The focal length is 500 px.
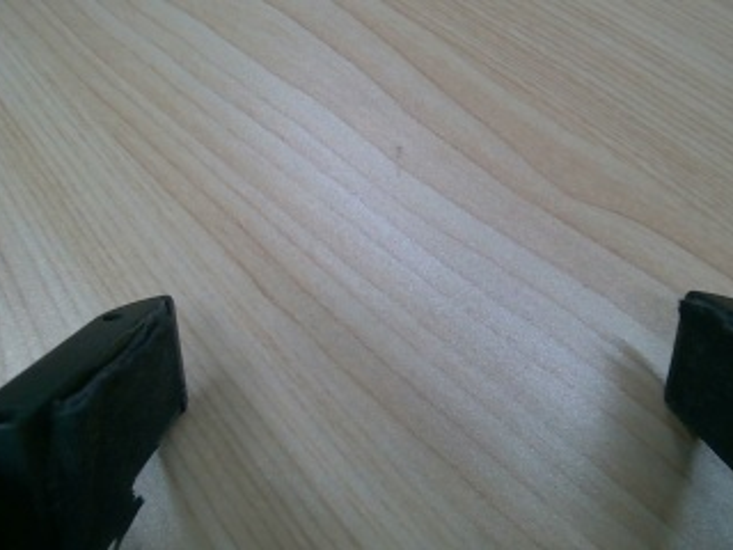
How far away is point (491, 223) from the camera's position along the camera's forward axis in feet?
0.39

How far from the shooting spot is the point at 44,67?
0.460 ft

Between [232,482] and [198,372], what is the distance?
0.075 feet

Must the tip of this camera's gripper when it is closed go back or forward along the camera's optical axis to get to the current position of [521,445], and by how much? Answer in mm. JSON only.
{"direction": "back", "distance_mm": 17}

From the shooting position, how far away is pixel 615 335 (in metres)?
0.10

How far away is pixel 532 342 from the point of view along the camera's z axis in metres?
0.10

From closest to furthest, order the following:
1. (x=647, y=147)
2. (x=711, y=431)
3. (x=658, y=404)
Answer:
(x=711, y=431) → (x=658, y=404) → (x=647, y=147)

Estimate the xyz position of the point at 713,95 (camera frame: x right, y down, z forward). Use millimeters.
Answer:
(97, -50, 136)

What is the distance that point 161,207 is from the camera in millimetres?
120

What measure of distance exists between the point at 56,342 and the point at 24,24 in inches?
4.12

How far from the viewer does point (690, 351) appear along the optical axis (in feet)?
0.26

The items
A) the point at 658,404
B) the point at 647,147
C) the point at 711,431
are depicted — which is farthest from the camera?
the point at 647,147

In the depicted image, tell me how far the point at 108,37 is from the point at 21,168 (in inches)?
1.91

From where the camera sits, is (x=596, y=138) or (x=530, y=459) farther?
(x=596, y=138)

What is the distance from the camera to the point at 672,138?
5.07 inches

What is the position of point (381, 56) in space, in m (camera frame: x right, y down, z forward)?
(0.004, -0.063, 0.143)

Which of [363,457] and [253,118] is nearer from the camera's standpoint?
[363,457]

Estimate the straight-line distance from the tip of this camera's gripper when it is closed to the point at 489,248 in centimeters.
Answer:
2.2

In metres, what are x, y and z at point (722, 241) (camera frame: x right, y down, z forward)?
(0.084, -0.008, 0.114)

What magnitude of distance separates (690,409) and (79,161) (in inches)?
5.65

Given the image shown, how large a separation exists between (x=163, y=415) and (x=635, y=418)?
0.09 meters

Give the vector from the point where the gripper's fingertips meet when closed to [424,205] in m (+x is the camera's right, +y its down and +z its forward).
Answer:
(0.002, -0.025, 0.008)

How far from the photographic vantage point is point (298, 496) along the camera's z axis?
0.09 metres

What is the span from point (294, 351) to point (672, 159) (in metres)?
0.11

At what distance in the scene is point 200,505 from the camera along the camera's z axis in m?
0.09

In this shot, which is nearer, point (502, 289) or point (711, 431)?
point (711, 431)

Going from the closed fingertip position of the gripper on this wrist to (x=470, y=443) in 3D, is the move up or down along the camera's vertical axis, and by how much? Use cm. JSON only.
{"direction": "down", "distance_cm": 2.4}
